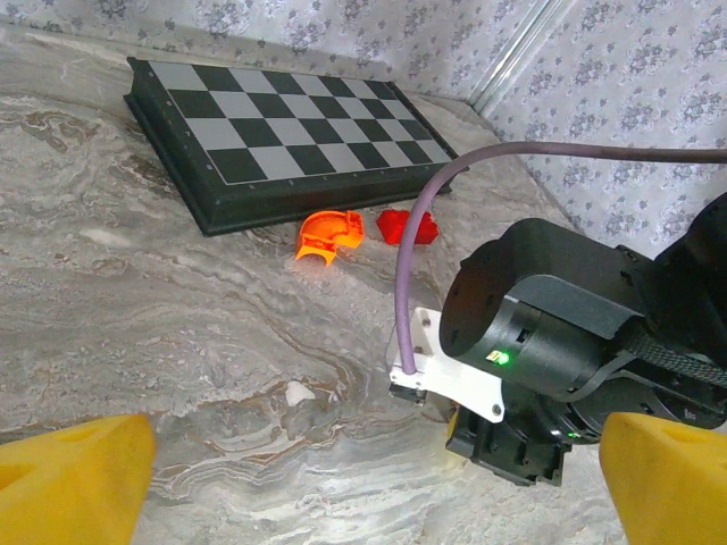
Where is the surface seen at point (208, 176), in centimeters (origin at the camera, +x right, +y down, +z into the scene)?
(-12.6, -7.6, 34.9)

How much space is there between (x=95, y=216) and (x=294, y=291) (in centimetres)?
15.9

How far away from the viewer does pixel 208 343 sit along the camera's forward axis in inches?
12.22

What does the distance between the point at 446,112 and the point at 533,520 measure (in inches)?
24.94

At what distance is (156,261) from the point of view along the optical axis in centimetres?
32.9

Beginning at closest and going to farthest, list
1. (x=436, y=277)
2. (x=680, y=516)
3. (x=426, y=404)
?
1. (x=680, y=516)
2. (x=426, y=404)
3. (x=436, y=277)

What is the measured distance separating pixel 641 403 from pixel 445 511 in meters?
0.179

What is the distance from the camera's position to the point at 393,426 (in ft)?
1.112

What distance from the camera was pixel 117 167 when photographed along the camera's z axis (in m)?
0.366

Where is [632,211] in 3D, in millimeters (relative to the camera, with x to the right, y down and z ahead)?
(438, -103, 736)

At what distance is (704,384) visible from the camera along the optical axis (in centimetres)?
18.9

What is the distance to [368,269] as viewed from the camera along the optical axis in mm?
432

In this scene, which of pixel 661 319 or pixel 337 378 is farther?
pixel 337 378

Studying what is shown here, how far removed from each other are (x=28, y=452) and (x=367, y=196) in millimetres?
420

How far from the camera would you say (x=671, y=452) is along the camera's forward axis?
0.073 m

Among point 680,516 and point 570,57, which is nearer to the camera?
point 680,516

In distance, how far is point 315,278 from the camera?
0.394 metres

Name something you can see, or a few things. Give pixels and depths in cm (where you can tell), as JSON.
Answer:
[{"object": "purple cable", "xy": [402, 277]}, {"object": "chessboard", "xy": [284, 126], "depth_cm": 44.0}, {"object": "red block", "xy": [393, 225], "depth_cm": 46.7}]
